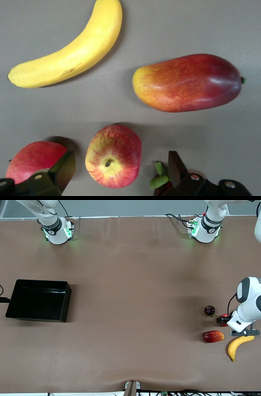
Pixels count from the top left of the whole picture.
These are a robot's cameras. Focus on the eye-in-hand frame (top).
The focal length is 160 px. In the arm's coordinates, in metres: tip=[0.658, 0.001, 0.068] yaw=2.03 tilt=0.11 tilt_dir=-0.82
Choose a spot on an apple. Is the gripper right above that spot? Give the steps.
Apple: at (114, 155)
Where the gripper would land: (123, 154)
Gap right in the image ≈ -0.011 m
Gap up in the image ≈ -0.001 m
Image right, in the arm's axes = (cos(yaw), sin(yaw)) = (cos(2.03), sin(2.03)) = (-0.443, 0.896)
Image up, in the arm's axes = (-sin(yaw), cos(yaw)) = (-0.896, -0.443)
Move = gap right × image right + gap up × image up = -0.011 × (-0.443, 0.896) + (-0.001) × (-0.896, -0.443) = (0.006, -0.009) m
New position = tip + move = (0.658, 0.001) + (0.006, -0.009) = (0.664, -0.008) m
Distance to move = √(0.006² + (-0.009)²) = 0.011 m
Lined up (within 0.02 m)? 0.011 < 0.02, so yes
